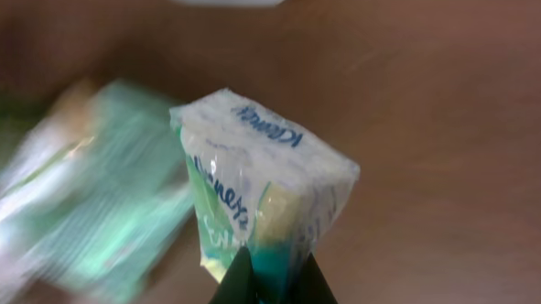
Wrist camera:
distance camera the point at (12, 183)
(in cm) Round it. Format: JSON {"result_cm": 16}
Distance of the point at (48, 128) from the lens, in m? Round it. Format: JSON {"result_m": 0.16}
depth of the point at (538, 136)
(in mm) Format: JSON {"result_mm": 140}
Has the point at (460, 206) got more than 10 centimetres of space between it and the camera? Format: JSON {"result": true}
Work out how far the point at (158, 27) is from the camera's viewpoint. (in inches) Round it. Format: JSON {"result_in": 8}
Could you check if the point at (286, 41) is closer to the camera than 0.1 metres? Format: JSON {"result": false}
